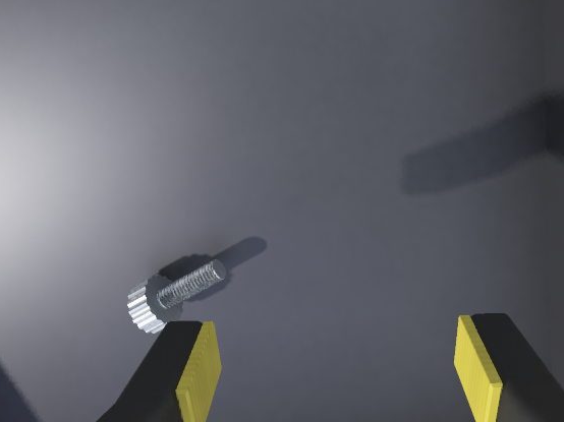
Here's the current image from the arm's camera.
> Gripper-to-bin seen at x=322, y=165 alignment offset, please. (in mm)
4 mm to the left and 25 mm up.
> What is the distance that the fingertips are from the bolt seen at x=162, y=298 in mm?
76 mm.
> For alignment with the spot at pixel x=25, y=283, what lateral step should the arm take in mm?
118 mm to the left.
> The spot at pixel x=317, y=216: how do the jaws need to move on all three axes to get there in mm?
6 mm to the left, 6 mm up and 55 mm forward.
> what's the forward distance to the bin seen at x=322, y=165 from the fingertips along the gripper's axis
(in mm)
55 mm.
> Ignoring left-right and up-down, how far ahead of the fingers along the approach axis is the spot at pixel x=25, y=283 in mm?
53 mm.
